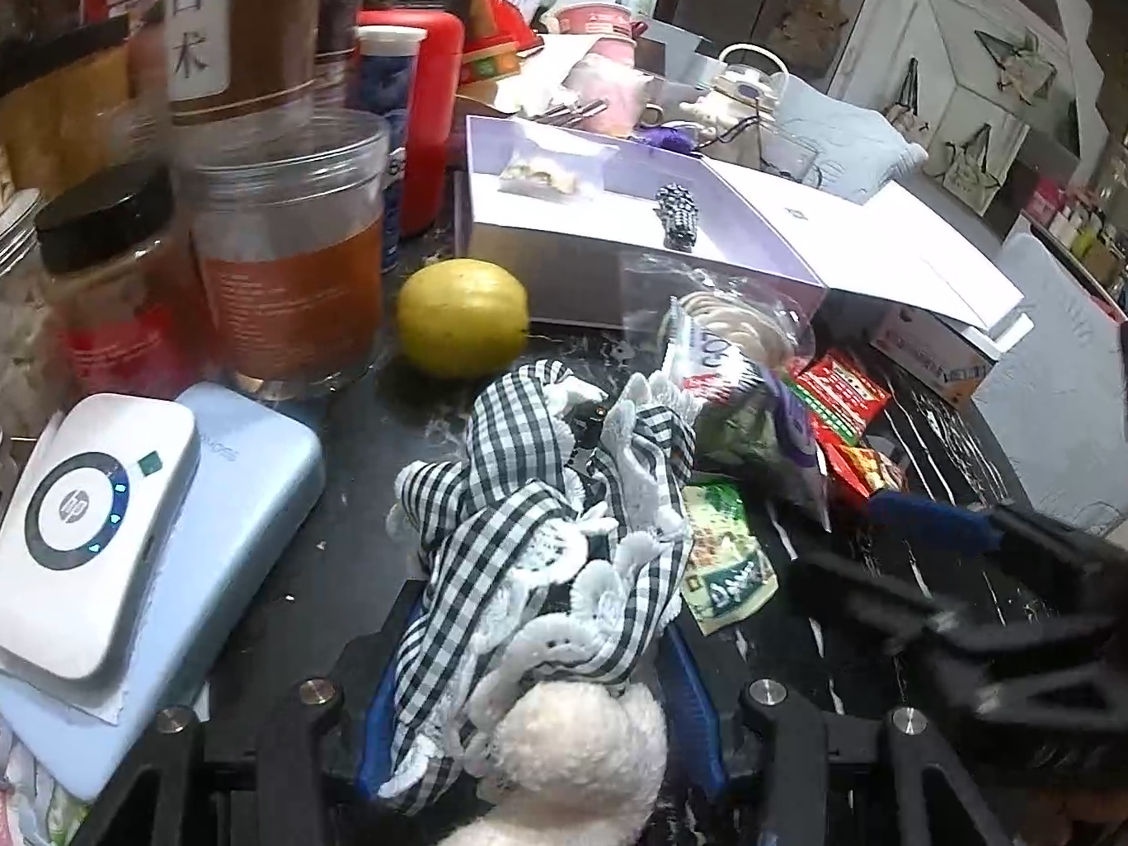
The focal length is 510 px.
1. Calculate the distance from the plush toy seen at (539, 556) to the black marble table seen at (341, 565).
0.117 meters
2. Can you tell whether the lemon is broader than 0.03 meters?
yes
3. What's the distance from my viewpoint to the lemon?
0.197 meters
